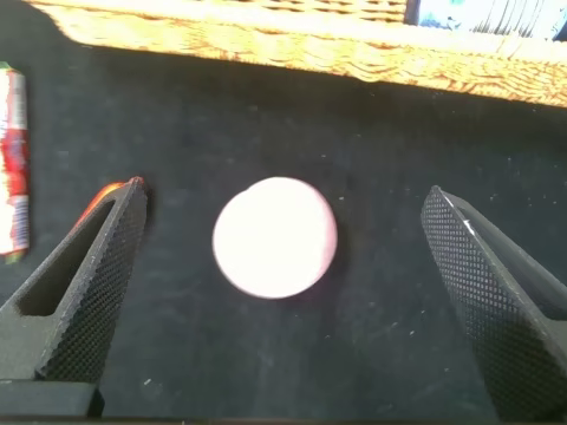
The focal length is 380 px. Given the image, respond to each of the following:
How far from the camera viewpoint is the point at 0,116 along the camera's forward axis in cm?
24.9

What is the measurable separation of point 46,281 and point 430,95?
22.4cm

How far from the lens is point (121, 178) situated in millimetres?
258

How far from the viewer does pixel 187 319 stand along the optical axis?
0.843ft

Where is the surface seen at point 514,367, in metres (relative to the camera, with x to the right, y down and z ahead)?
(0.049, 0.033, 0.085)

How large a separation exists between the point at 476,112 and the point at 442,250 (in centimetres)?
14.8

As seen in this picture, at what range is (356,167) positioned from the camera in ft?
0.790

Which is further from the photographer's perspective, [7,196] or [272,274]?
[7,196]

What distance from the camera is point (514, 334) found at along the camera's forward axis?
85mm

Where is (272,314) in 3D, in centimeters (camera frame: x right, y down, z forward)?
(-0.8, 6.7, 25.0)

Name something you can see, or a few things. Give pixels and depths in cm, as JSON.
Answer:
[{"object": "egg", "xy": [275, 236], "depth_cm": 21.4}]

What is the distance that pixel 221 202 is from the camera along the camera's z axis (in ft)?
0.823

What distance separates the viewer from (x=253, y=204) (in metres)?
0.215

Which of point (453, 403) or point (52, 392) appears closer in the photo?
point (52, 392)

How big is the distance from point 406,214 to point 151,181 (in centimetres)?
16.6

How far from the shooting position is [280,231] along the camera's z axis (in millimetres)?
214

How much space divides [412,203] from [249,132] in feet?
0.361

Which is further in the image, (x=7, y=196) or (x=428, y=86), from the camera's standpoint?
(x=7, y=196)
